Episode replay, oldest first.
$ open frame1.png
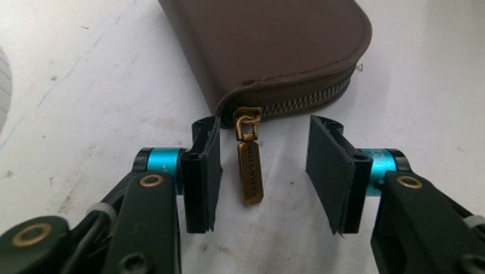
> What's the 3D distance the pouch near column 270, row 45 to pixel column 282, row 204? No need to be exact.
6 cm.
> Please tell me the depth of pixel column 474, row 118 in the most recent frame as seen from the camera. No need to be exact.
13 cm.
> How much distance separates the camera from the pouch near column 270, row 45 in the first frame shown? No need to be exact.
11 cm.
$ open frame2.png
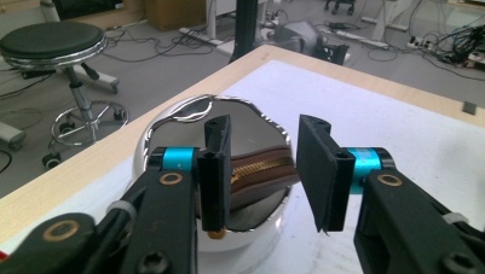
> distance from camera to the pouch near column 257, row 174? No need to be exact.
16 cm.
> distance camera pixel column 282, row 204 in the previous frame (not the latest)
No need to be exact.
10 cm.
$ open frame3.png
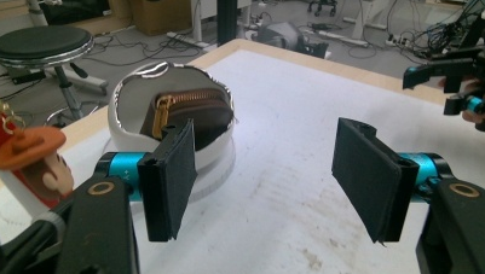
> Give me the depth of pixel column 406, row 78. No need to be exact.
35 cm.
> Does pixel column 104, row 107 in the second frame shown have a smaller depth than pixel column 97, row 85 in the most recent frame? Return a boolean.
True
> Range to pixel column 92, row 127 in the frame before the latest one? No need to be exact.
113 cm.
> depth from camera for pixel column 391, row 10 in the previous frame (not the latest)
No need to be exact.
230 cm.
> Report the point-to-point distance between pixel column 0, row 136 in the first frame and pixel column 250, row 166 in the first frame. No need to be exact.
11 cm.
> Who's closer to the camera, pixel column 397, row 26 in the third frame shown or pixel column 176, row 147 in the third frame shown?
Pixel column 176, row 147 in the third frame shown.
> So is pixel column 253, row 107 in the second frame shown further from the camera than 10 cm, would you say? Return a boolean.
True
